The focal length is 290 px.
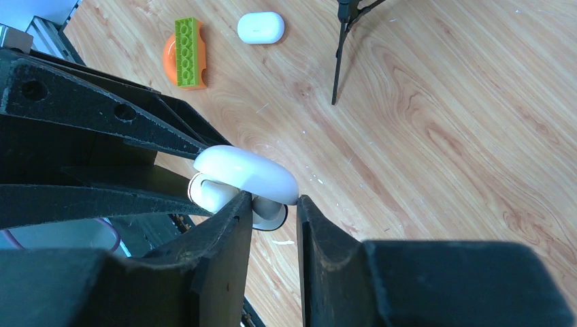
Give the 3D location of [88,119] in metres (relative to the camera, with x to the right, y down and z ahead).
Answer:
(-0.085, -0.018, 0.125)

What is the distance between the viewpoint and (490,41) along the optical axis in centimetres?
32.1

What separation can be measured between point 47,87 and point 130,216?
464mm

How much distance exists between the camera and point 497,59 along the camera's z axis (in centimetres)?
32.0

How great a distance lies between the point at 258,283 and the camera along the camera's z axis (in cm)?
44.5

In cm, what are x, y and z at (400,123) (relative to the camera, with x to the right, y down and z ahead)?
(14.2, -4.7, 35.9)

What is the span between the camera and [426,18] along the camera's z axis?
0.340m

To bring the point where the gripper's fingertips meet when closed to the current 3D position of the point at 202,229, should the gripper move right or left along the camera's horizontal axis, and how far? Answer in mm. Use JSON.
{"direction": "left", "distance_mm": 21}

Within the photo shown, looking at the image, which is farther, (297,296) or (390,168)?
(297,296)

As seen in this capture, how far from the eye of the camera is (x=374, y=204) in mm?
378

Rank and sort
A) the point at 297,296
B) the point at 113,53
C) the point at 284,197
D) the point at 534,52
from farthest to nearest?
1. the point at 113,53
2. the point at 297,296
3. the point at 534,52
4. the point at 284,197

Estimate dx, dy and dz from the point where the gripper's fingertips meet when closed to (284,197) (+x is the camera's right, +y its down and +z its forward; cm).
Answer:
(0.5, -0.1, -1.4)

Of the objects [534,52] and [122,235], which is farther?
[122,235]

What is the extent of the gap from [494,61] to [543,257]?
0.223 metres

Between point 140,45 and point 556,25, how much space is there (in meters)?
0.559

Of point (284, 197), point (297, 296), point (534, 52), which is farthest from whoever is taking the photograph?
point (297, 296)

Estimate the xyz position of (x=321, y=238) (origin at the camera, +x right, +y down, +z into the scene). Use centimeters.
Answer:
(1.0, 2.2, 8.4)

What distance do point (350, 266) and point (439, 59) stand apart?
0.369 meters

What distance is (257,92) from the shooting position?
1.380 ft

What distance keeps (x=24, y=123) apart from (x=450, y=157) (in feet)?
1.238

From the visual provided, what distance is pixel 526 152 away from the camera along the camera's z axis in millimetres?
318

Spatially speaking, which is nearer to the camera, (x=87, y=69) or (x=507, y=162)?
(x=87, y=69)

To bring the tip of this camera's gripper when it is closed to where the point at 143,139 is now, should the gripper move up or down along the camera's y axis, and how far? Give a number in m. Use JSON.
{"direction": "up", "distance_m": 0.029}

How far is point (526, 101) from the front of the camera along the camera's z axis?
31.4cm

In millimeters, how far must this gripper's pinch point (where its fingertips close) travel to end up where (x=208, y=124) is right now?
69

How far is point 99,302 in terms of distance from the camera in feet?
0.110

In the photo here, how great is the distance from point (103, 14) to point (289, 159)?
42.6 cm
